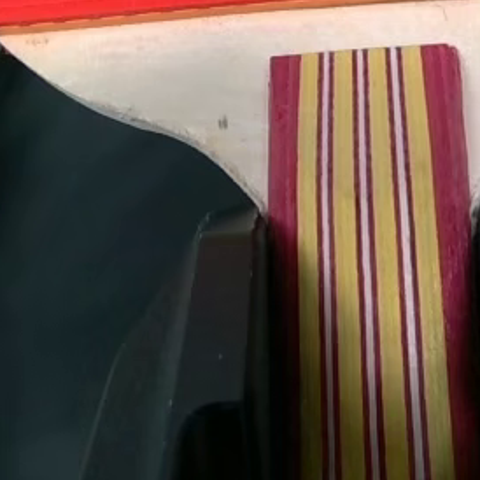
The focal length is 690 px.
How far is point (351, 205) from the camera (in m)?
0.083
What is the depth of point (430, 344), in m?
0.077
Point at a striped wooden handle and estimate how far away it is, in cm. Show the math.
Position in the image: (367, 251)
Opposite edges: (290, 312), (468, 301)
Apparent span = sqrt((468 - 290)^2 + (312 - 301)^2) = 178 px
True span ≈ 2.0 cm
Depth = focal length * true span / apparent span = 690 * 2.0 / 178 = 7.8 cm
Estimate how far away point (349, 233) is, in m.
0.081
